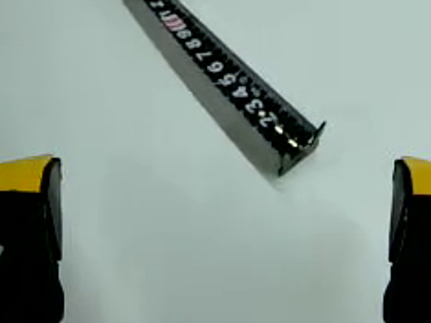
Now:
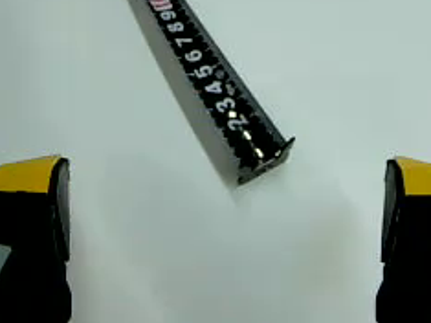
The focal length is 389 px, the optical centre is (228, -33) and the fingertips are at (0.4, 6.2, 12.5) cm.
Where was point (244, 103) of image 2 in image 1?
[271, 102]
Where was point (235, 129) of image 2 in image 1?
[267, 125]
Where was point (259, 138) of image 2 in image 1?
[291, 130]
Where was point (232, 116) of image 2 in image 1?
[262, 115]
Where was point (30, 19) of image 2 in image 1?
[44, 50]
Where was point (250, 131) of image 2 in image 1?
[281, 125]
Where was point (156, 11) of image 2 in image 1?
[173, 32]
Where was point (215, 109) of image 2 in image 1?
[246, 110]
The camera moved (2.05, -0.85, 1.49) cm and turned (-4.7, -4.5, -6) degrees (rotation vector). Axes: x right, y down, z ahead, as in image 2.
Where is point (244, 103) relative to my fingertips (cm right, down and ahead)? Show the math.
Same point in image 1: (271, 102)
Lens distortion: small
Corrected for the turn = (271, 102) rotated by (4.7, 4.5, 6) degrees = (288, 74)
Parallax in x = 288 - 244 = 44 px
Pixels from centre = 288 - 228 = 60 px
Depth = (focal length * move right - pixels from centre * move ahead) / parallax = (389 * 2.05 - 60 * 1.49) / 44 = (797.45 - 89.4) / 44 = 708.05 / 44 = 16.1 cm
Right of the camera ~ 0.7 cm
Down from the camera ~ 5.9 cm
From the fingertips = (right, down, depth) - fingertips = (0.7, 5.9, 16.1) - (0.4, 6.2, 12.5) = (0.3, -0.3, 3.6) cm
Would closing now pinch that exact spot? no
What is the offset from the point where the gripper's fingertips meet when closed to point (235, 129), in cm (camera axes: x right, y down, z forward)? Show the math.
Same point in image 1: (267, 125)
Lens distortion: significant, but it mostly cancels in the depth
Corrected for the turn = (267, 125) rotated by (4.7, 4.5, 6) degrees = (282, 95)
Parallax in x = 282 - 235 = 47 px
Pixels from centre = 282 - 228 = 54 px
Depth = (focal length * move right - pixels from centre * move ahead) / parallax = (389 * 2.05 - 54 * 1.49) / 47 = (797.45 - 80.46) / 47 = 716.99 / 47 = 15.3 cm
Right of the camera ~ 0.3 cm
Down from the camera ~ 6.7 cm
From the fingertips = (right, down, depth) - fingertips = (0.3, 6.7, 15.3) - (0.4, 6.2, 12.5) = (-0.1, 0.5, 2.8) cm
Would closing now pinch that exact spot? no
